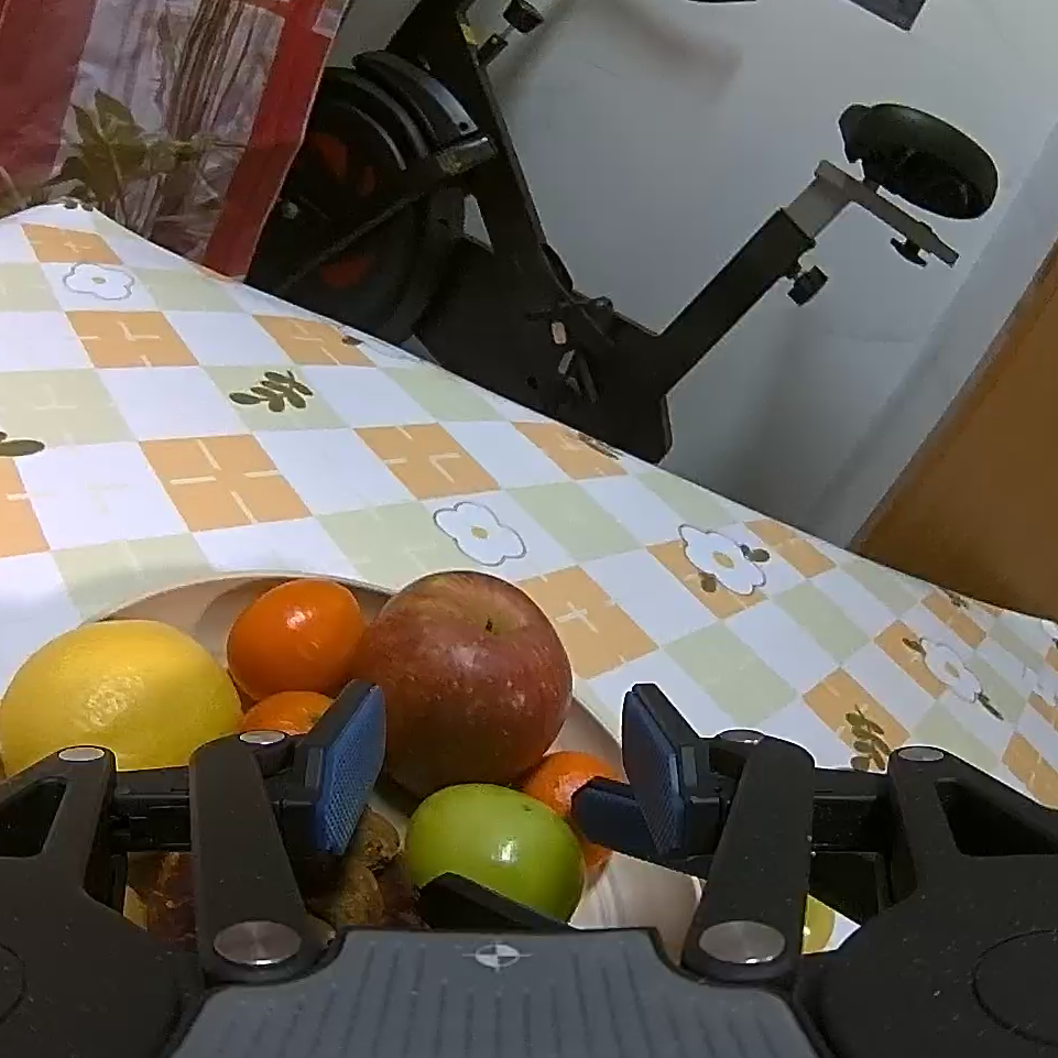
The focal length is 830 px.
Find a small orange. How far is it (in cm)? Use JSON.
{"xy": [297, 637], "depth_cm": 21.9}
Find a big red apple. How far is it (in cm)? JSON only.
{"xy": [469, 663], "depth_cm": 20.8}
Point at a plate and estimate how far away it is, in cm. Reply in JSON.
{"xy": [628, 896], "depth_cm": 22.2}
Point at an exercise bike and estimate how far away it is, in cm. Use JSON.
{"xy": [364, 240], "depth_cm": 114.1}
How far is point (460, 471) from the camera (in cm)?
39.5
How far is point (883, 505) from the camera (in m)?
0.695
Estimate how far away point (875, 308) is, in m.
1.143
